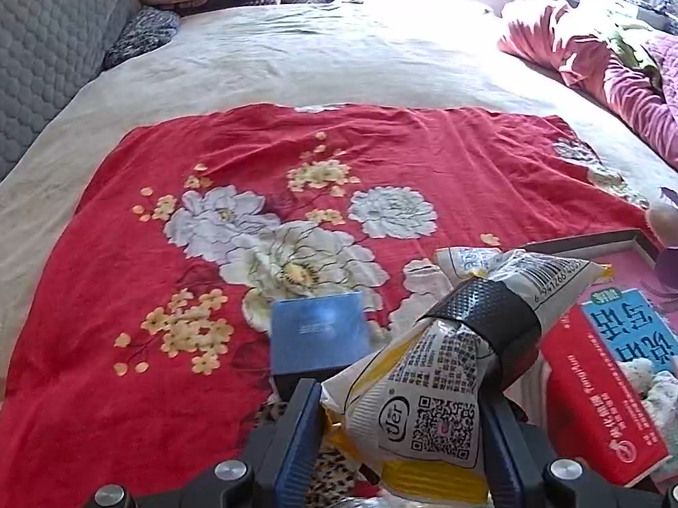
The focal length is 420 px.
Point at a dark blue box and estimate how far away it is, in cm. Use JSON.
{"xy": [319, 333], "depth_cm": 30.6}
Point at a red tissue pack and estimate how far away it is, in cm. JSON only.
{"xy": [603, 398], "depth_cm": 25.8}
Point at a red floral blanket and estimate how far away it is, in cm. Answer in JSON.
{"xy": [131, 282], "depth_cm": 38.0}
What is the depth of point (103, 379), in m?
0.294
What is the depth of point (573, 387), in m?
0.262
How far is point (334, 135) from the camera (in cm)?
60.5
